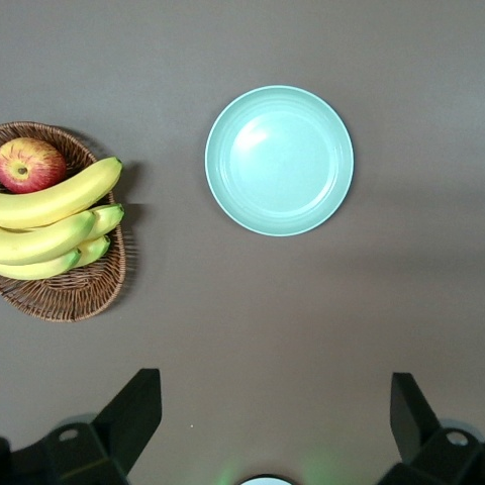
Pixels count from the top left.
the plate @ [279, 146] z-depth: 53.7 centimeters
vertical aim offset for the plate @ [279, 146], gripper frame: Up 16.7 centimeters
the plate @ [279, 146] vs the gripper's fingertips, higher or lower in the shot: Higher
